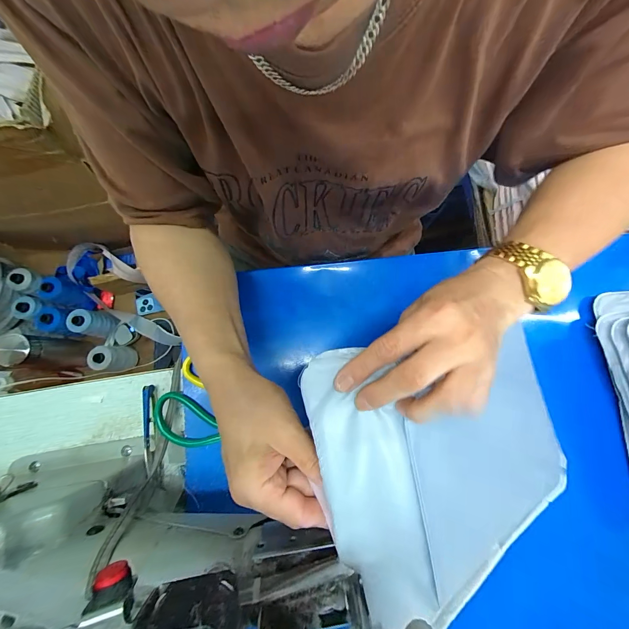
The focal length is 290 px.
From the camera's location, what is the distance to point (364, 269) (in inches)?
17.35

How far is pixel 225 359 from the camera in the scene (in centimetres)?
23.5

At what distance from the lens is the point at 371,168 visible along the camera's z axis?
0.843 feet

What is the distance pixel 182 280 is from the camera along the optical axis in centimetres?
28.1

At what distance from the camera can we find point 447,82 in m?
0.195

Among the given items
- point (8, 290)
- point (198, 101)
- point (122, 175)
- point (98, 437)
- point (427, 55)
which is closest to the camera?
point (427, 55)

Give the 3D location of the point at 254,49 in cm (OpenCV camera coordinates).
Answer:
(-3.5, -15.2, 16.5)

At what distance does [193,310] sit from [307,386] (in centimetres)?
13.2

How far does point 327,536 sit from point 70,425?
15.30 inches

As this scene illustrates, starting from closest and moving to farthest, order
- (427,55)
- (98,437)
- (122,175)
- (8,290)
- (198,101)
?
(427,55) → (198,101) → (122,175) → (98,437) → (8,290)

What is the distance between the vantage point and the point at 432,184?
0.990 feet

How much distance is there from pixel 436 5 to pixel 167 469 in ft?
1.656

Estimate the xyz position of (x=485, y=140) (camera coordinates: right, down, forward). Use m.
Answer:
(0.156, -0.158, 0.261)

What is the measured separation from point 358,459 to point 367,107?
0.258m

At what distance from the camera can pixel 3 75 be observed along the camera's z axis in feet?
1.785

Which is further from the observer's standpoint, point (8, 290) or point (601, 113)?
point (8, 290)

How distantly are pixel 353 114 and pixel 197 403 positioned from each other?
1.192 ft

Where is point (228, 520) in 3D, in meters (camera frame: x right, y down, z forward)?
(-0.076, 0.181, 0.253)

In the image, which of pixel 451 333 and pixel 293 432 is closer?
pixel 451 333

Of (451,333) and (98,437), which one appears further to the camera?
(98,437)

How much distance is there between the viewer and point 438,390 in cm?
18.6

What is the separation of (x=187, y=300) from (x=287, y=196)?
0.144 meters

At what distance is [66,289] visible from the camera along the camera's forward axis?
0.742m
